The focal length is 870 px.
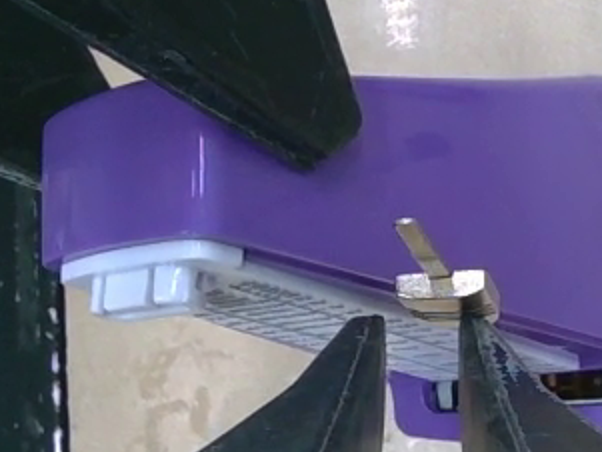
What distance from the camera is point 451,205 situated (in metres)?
0.157

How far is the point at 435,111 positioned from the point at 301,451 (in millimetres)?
87

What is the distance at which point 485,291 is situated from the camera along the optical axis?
0.483 ft

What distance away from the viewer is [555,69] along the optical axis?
1.000ft

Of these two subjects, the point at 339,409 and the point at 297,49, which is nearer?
the point at 339,409

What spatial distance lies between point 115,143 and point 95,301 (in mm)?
24

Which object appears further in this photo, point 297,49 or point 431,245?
point 431,245

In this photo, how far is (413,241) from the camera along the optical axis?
147 millimetres

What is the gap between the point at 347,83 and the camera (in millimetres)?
133

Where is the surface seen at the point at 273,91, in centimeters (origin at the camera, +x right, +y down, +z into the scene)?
(-0.3, -1.8, 12.0)

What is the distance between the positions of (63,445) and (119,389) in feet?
0.119

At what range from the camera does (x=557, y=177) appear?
7.17 inches

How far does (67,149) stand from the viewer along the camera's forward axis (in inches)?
5.44

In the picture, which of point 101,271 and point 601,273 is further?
point 601,273

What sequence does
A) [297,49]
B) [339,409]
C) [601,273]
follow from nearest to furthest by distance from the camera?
[339,409] → [297,49] → [601,273]

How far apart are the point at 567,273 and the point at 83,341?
0.858ft

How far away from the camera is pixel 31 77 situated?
155mm

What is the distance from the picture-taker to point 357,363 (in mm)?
120

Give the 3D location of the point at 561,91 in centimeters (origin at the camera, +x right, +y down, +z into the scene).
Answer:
(5.9, -3.1, 19.2)

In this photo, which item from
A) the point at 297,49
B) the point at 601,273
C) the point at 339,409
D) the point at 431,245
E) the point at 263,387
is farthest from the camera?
the point at 263,387

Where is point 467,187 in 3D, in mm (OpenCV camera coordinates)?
(31, -7, 161)
